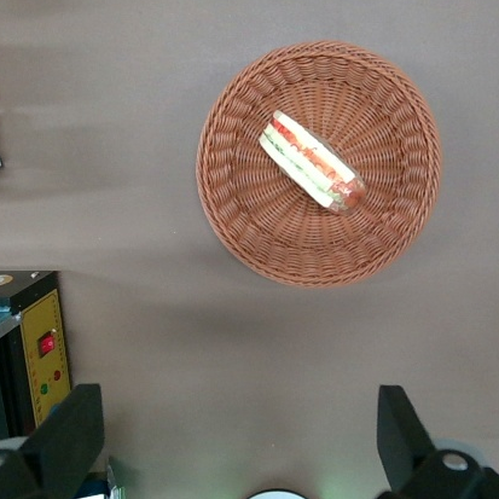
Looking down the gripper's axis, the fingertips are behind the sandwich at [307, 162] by 0.372 m.
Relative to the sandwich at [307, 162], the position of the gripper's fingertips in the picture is lower.
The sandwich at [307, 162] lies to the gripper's right.
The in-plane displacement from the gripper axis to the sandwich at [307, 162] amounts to 0.046 m right and 0.080 m up.
